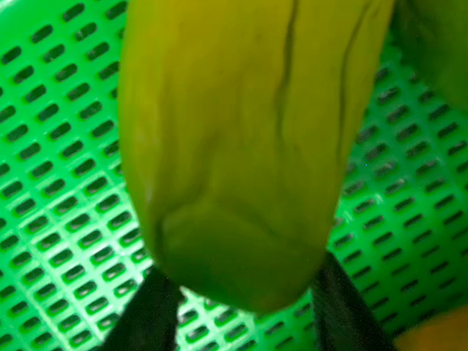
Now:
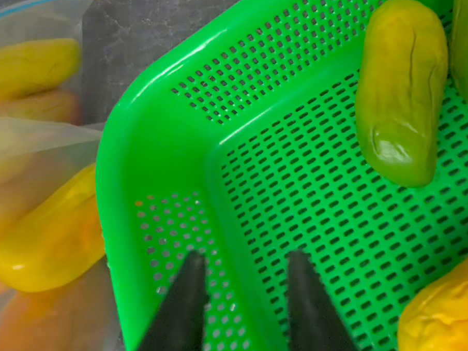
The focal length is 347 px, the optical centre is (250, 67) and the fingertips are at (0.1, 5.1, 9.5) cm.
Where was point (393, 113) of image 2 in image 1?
[219, 166]
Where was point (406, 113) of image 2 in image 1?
[264, 170]
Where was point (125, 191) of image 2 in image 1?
out of view
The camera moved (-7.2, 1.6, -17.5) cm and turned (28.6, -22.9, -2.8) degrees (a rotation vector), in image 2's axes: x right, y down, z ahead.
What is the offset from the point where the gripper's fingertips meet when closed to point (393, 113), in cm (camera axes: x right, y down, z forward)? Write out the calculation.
In image 1: (219, 166)
Lens distortion: small
With the camera's turn undone = (219, 166) rotated by (-28.6, 22.9, 2.8) degrees = (367, 426)
Disparity in y = 426 - 113 = 313 px
Pixels from centre = 426 - 67 = 359 px
Depth = (focal length × move down - pixels from centre × move ahead) / disparity = (347 × 1.6 - 359 × (-17.5)) / 313 = (555.2 - (-6282.5)) / 313 = 6837.7 / 313 = 21.8 cm
Right of the camera ≈ 9.0 cm
Down from the camera ≈ 2.7 cm
From the fingertips = (right, down, depth) - fingertips = (9.0, 2.7, 21.8) - (0.1, 5.1, 9.5) = (8.9, -2.4, 12.3) cm
Between the fingers? no
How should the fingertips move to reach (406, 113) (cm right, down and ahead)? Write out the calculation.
In image 1: (264, 170)
Lens distortion: small
With the camera's turn undone = (264, 170) rotated by (-28.6, 22.9, 2.8) degrees = (440, 458)
Disparity in y = 458 - 113 = 345 px
Pixels from centre = 458 - 67 = 391 px
Depth = (focal length × move down - pixels from centre × move ahead) / disparity = (347 × 1.6 - 391 × (-17.5)) / 345 = (555.2 - (-6842.5)) / 345 = 7397.7 / 345 = 21.4 cm
Right of the camera ≈ 9.6 cm
Down from the camera ≈ 2.6 cm
From the fingertips = (right, down, depth) - fingertips = (9.6, 2.6, 21.4) - (0.1, 5.1, 9.5) = (9.5, -2.5, 11.9) cm
Between the fingers? no
